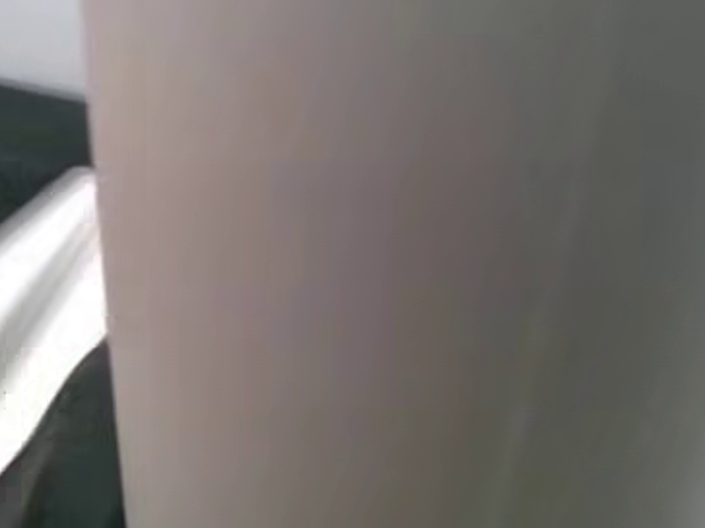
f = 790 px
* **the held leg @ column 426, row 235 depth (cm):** 5
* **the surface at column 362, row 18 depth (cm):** 4
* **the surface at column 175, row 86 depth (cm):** 5
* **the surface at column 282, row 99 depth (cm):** 4
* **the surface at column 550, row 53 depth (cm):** 4
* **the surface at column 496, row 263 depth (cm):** 5
